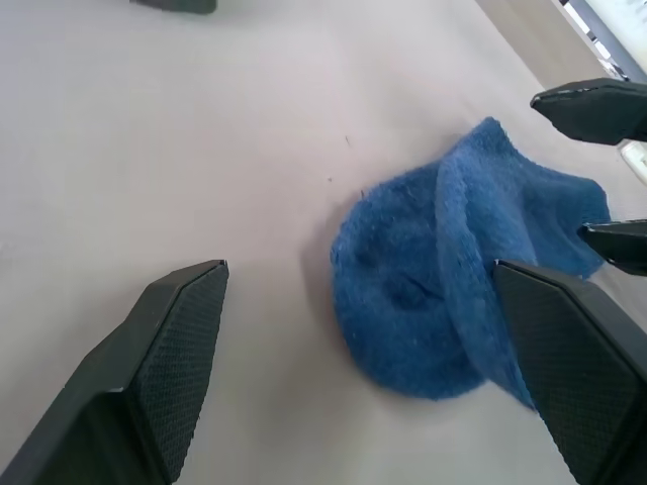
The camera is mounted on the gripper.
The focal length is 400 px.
Relative to the camera, is the sock at pixel (x=455, y=283) nearer than the spot at pixel (x=376, y=233)?
(a) Yes
(b) No
Answer:
a
What is the depth value of the spot at pixel (x=439, y=362)?
(a) 25 cm
(b) 12 cm
(c) 5 cm
Answer:
b
Of the spot at pixel (x=252, y=442) and the spot at pixel (x=288, y=219), which sits deeper in the scene?
(a) the spot at pixel (x=288, y=219)
(b) the spot at pixel (x=252, y=442)
Answer:
a
Quick sanity check: the spot at pixel (x=521, y=354) more than 4 cm out from the camera?
(a) No
(b) Yes
Answer:
b
Tell which is farther away: the spot at pixel (x=242, y=387) or the spot at pixel (x=469, y=158).
(a) the spot at pixel (x=469, y=158)
(b) the spot at pixel (x=242, y=387)
Answer:
a
